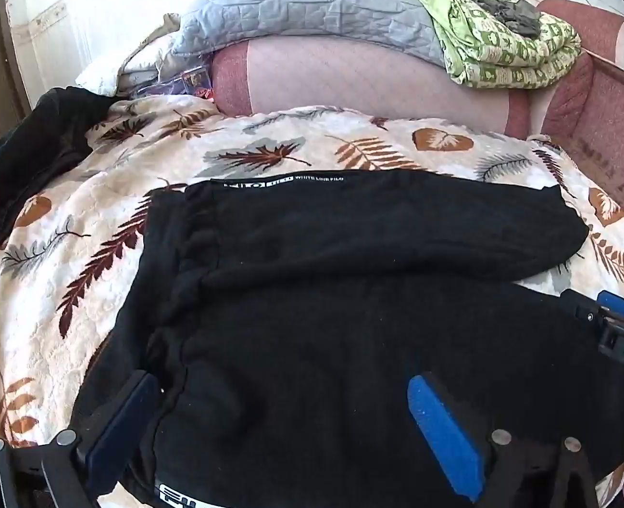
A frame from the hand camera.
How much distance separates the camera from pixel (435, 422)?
8.0 cm
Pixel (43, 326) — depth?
17.1 cm
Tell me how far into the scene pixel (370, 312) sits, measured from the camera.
19.4 cm
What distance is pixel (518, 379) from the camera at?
16.1 cm
